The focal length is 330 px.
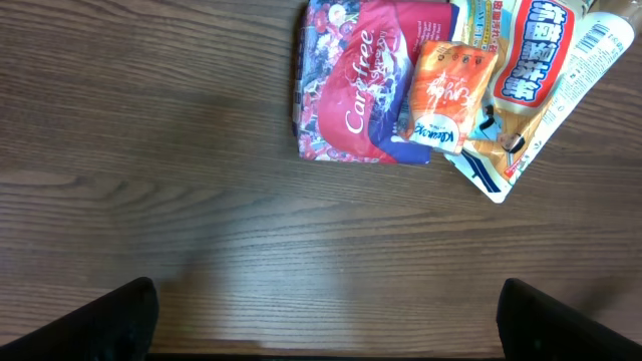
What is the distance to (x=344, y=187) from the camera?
1.114 feet

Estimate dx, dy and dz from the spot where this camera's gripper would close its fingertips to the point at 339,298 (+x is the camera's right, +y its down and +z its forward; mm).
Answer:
(21, 102, 284)

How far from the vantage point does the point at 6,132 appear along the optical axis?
0.283m

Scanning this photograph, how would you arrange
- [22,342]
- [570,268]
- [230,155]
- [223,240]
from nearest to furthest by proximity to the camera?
[22,342] → [230,155] → [223,240] → [570,268]

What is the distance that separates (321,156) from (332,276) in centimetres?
16.0

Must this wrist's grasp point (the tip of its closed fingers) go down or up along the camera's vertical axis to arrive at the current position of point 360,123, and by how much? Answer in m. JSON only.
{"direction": "up", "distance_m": 0.080}

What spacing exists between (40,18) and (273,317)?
13.99 inches

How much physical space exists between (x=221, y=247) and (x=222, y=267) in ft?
0.078

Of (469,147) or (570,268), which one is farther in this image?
(570,268)

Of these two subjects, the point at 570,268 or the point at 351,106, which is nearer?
the point at 351,106

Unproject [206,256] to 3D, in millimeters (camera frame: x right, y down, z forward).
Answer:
(-123, 79, 342)

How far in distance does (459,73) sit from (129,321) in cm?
23.4

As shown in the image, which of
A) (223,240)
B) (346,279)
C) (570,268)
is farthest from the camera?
(570,268)

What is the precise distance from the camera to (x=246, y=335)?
378mm

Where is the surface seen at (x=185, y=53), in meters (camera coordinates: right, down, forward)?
(-0.121, -0.112, 0.284)

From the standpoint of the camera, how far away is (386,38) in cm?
24.3

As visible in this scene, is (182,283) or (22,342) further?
(182,283)

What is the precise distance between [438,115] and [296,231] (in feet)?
0.614

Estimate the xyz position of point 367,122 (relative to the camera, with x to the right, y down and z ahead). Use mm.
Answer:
(36, -47, 262)

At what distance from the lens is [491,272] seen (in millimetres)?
397

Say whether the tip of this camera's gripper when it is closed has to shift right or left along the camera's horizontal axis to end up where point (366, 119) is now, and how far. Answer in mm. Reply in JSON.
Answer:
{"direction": "right", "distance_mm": 36}

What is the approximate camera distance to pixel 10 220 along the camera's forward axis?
12.02 inches

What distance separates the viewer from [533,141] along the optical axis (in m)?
0.315

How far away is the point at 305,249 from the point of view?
35.5cm

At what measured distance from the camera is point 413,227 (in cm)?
36.4

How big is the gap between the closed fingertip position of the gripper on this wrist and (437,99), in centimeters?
18.7

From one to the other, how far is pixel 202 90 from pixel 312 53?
11.4cm
